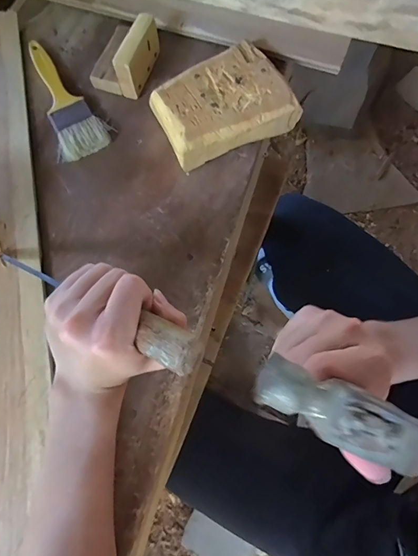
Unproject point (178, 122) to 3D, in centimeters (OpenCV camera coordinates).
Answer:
(-3.1, -15.5, 36.5)

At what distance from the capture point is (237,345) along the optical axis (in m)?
1.084

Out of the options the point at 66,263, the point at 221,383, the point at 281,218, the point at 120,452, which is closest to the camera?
the point at 120,452

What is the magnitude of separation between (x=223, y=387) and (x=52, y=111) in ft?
2.807

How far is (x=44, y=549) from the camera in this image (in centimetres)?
25.6

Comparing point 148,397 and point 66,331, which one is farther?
point 148,397

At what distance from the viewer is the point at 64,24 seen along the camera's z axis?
46.3cm

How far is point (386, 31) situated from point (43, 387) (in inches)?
20.02

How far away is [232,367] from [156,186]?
30.93 inches

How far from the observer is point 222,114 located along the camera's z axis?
366 mm

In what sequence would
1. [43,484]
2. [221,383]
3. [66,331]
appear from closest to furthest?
1. [66,331]
2. [43,484]
3. [221,383]

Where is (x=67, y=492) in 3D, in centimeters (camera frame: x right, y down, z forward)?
(-10.2, 15.4, 26.7)

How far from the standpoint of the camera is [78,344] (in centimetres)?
24.5

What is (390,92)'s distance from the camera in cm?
127.0

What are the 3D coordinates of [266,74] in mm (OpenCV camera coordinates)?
(59, -210, 378)

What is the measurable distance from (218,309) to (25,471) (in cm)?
24.8

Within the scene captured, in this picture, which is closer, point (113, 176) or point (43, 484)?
point (43, 484)

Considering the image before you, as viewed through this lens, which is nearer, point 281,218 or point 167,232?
point 167,232

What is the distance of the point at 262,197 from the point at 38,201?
0.268 metres

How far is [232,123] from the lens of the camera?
1.191ft

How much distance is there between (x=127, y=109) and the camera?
42.0 cm

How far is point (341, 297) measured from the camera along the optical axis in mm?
557

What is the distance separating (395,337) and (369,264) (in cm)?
25.5
